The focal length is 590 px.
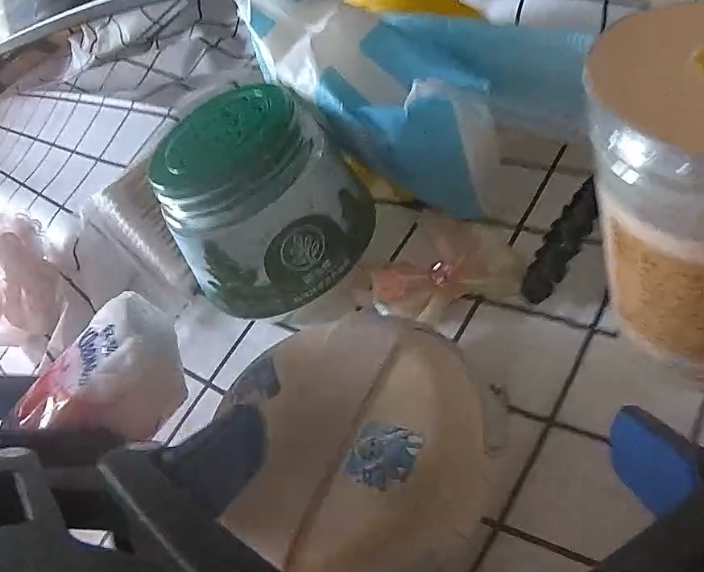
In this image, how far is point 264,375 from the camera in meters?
0.173

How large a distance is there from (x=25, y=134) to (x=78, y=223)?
232 millimetres

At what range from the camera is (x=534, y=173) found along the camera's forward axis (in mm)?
251

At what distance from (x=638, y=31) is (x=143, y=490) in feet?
0.502

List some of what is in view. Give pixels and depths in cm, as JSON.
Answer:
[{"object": "round puff case", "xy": [378, 437], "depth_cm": 15.6}]

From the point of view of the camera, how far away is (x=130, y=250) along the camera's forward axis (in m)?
0.316

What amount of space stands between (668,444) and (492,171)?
0.149 meters

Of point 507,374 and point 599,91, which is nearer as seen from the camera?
point 599,91

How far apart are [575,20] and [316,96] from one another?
0.152 m

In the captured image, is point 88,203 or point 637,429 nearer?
point 637,429

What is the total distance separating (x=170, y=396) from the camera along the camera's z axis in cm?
18.0

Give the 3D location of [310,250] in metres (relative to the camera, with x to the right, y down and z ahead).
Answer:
(-0.017, -0.014, 0.236)

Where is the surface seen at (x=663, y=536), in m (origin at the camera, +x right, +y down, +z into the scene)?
(0.036, 0.031, 0.059)

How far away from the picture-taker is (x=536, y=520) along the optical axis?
0.172 meters

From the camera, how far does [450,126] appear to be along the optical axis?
0.204m

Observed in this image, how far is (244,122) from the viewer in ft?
0.754

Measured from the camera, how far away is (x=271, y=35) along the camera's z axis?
0.228 meters

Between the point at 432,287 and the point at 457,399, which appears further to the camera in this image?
the point at 432,287
